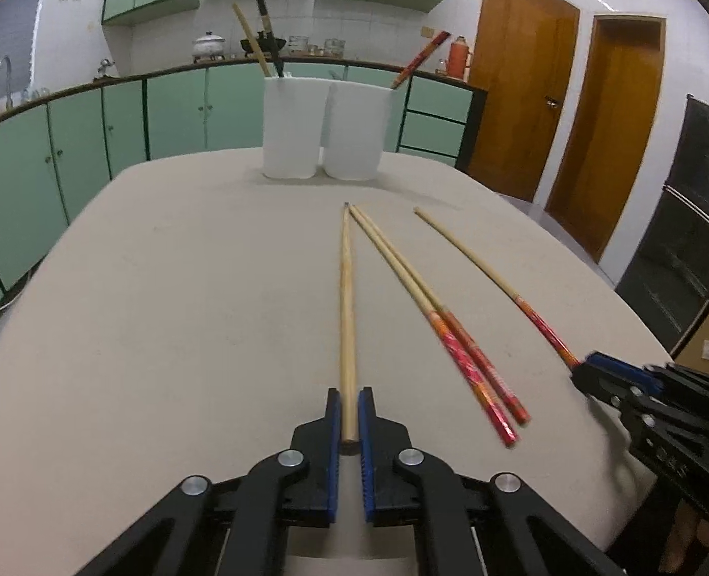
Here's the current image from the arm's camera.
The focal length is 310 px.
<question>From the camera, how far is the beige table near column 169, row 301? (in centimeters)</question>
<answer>15.9 cm</answer>
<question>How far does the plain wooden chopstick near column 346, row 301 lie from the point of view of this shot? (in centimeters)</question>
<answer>17.7 cm</answer>
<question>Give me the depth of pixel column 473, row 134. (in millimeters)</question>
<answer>1627 mm</answer>
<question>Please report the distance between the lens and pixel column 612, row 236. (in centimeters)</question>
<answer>151.2 cm</answer>
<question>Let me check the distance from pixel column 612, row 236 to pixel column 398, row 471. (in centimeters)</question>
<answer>225.2 cm</answer>
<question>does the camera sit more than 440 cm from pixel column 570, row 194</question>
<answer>no</answer>
